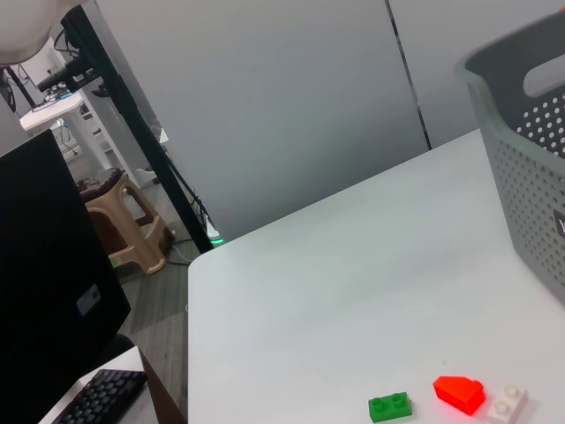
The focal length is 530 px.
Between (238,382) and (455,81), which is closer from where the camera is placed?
(238,382)

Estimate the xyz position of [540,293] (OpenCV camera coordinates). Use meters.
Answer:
(0.218, 0.068, 0.466)

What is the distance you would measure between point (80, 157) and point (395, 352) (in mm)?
4608

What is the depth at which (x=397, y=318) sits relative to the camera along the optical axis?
20.14 inches

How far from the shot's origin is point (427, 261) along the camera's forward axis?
1.861ft

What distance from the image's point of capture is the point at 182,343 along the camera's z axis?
1.962 m

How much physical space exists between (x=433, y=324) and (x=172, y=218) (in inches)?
102.78

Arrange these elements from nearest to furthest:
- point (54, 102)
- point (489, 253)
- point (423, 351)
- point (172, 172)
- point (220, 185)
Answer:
point (423, 351) → point (489, 253) → point (220, 185) → point (172, 172) → point (54, 102)

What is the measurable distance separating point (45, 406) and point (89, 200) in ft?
5.564

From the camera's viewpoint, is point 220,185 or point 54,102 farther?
point 54,102

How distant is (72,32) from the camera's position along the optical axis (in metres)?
1.146

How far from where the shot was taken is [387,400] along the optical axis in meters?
0.423

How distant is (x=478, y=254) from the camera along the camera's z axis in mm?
543

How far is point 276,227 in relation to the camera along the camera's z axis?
2.539 ft

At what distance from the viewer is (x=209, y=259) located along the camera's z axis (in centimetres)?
76.8

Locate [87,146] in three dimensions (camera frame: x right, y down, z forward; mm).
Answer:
(-1469, -508, 3955)

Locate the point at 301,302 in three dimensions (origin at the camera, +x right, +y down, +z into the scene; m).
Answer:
(0.015, 0.097, 0.594)

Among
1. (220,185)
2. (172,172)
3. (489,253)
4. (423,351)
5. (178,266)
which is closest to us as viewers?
(423,351)

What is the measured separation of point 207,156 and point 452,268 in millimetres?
464

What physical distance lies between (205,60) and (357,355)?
504 mm

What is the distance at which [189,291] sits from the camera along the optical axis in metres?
0.711

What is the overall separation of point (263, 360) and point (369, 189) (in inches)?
12.52
